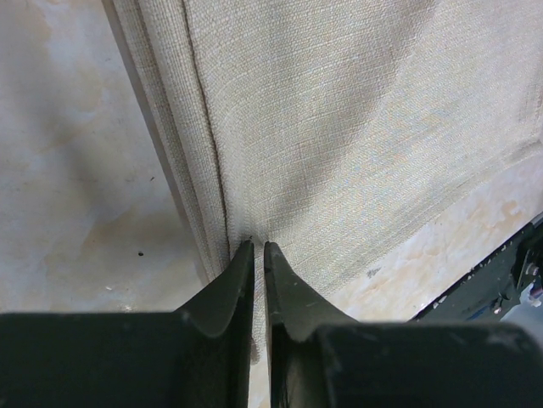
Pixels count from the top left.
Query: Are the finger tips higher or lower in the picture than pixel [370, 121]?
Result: Lower.
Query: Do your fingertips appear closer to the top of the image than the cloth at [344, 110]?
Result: No.
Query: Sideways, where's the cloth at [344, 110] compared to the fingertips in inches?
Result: Right: 1.4in.
